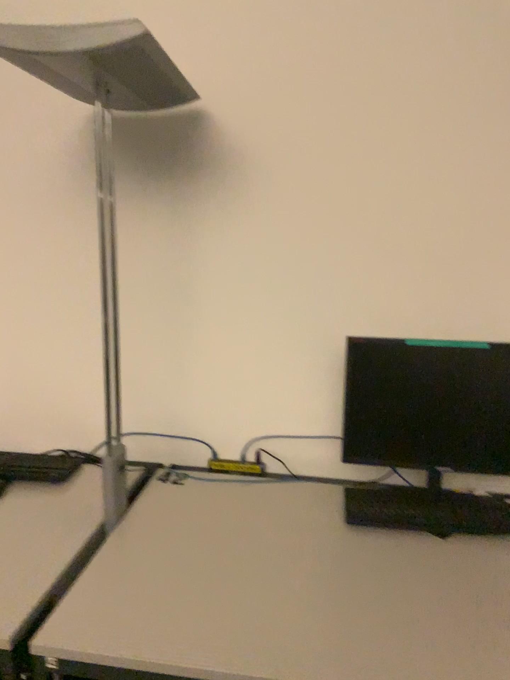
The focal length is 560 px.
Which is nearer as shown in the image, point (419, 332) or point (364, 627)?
point (364, 627)

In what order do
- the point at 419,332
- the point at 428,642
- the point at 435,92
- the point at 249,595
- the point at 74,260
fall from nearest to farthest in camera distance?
the point at 428,642
the point at 249,595
the point at 435,92
the point at 419,332
the point at 74,260

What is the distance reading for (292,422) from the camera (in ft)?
6.22

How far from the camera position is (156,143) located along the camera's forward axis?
1771mm

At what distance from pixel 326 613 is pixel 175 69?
1.50m

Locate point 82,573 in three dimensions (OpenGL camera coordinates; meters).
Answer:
(-0.40, -0.56, -1.30)

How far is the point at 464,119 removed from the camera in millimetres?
1619

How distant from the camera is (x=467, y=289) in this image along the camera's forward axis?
5.63 feet

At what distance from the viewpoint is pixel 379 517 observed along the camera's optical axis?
1527mm

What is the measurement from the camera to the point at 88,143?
181cm

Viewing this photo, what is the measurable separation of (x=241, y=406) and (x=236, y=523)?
472mm

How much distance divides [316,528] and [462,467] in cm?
43

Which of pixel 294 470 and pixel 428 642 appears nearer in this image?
pixel 428 642

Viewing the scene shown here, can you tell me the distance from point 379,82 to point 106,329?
116cm

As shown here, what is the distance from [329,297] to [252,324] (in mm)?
265

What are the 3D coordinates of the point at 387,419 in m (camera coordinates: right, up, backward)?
(0.37, -0.24, -1.57)

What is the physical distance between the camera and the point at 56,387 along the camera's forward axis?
2.01m

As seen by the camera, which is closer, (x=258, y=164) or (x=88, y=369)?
(x=258, y=164)

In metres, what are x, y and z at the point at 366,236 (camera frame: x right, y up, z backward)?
(0.35, 0.29, -1.73)

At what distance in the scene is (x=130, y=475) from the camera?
1849 mm

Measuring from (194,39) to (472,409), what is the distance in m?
1.34

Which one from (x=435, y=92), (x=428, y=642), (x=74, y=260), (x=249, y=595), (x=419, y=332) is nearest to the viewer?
(x=428, y=642)

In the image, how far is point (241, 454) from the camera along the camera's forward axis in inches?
76.4
